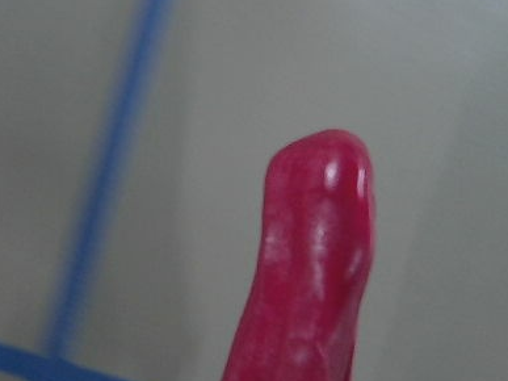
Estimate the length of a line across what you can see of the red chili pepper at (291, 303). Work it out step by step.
True span ≈ 2.4 cm
Edge pixels: (249, 296), (355, 315)
Span in the image = √((355 - 249)² + (315 - 296)²) = 108 px
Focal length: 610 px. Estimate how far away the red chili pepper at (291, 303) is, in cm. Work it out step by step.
Distance = focal length · true span / span in the image = 610 · 2.4 / 108 = 13.6 cm
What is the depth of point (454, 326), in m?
0.261
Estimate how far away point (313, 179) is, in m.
0.139
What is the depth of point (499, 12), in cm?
28.3
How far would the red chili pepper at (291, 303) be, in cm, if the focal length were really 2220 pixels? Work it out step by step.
Distance = focal length · true span / span in the image = 2220 · 2.4 / 108 = 49.3 cm
